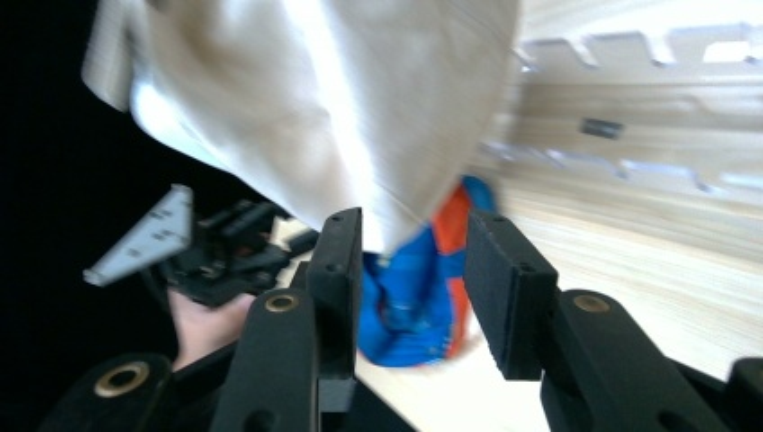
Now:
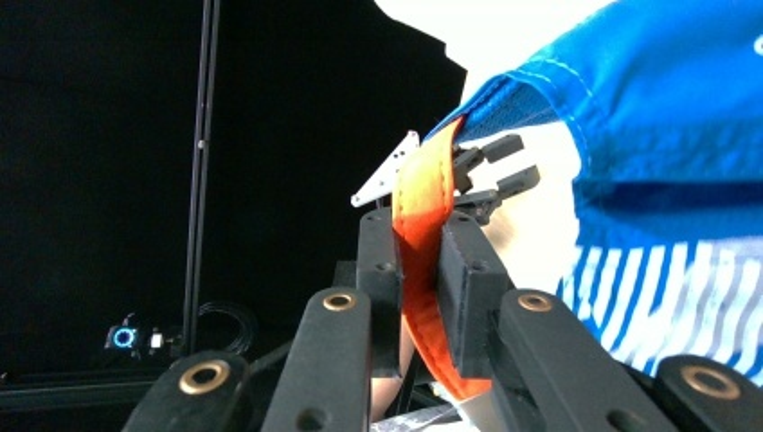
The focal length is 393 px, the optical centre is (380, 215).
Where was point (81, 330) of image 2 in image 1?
out of view
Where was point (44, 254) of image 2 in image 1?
out of view
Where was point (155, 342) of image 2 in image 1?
out of view
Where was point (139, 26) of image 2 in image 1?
out of view
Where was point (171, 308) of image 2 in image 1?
out of view
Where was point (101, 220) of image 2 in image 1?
out of view
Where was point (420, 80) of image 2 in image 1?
hidden
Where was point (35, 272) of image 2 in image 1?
out of view
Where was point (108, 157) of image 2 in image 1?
out of view
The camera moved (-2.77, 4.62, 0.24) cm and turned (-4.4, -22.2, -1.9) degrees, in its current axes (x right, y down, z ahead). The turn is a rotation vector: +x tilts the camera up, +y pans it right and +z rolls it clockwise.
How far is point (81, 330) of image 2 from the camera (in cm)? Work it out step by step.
In image 1: out of view, so can't triangulate
Depth: about 110.1 cm
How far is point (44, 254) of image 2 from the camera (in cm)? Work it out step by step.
In image 1: out of view, so can't triangulate
Depth: about 101.8 cm
